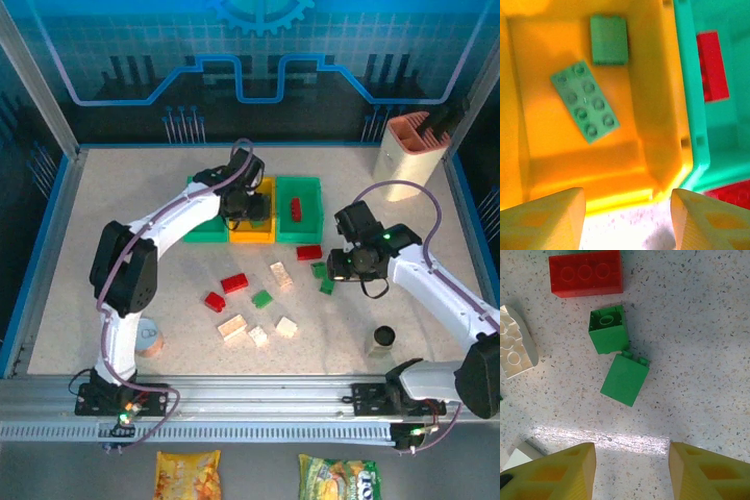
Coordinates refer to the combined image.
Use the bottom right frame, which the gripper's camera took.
1. Would you say the hollow green brick at x=609, y=329 is less than 3 inches from the gripper's fingertips?
no
2. How much further along its pointing direction must the tool tip go to reach the level of the plain green brick at x=624, y=380?
4 inches
